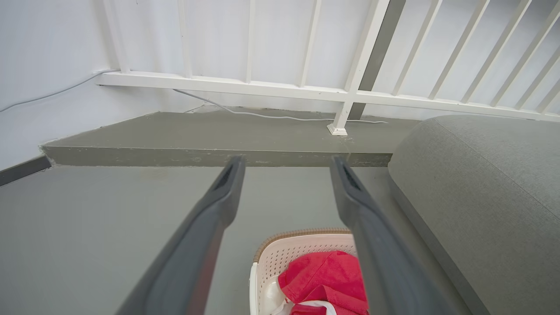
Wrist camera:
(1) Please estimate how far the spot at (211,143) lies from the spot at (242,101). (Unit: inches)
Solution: about 13.5 in
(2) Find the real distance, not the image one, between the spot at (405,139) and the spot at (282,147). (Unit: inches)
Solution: about 15.3 in
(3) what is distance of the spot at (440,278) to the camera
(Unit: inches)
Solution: about 20.2 in
